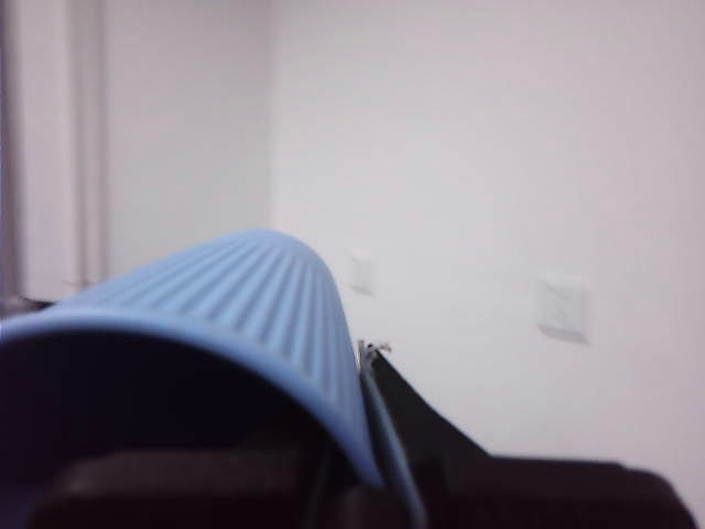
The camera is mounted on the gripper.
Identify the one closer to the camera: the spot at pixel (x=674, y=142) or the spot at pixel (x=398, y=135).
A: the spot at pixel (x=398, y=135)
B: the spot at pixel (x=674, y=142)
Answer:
B
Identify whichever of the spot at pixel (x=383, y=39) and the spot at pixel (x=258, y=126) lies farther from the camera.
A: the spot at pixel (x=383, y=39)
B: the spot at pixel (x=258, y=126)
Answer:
B
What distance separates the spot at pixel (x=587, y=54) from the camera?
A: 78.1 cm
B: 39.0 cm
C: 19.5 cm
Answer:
A
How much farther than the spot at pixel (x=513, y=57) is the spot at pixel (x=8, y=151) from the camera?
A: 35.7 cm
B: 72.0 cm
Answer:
A
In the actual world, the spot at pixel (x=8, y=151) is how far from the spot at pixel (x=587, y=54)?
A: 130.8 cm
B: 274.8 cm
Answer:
A
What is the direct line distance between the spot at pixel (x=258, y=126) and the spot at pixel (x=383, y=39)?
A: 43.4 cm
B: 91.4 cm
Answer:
A
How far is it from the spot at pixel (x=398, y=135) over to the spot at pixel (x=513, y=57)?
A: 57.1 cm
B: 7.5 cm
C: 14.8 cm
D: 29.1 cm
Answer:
D
